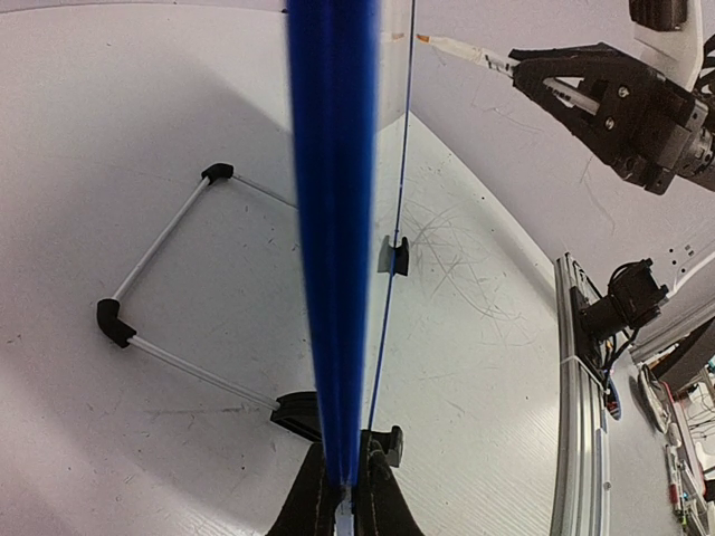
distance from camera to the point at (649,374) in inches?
26.1
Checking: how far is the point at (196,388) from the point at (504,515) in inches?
9.9
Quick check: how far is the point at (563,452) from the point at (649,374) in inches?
22.9
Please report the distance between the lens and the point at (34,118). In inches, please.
7.5
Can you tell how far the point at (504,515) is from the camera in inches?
9.3
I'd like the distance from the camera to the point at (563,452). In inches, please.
12.8
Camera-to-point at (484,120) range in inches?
24.6
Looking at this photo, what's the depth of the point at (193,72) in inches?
13.0
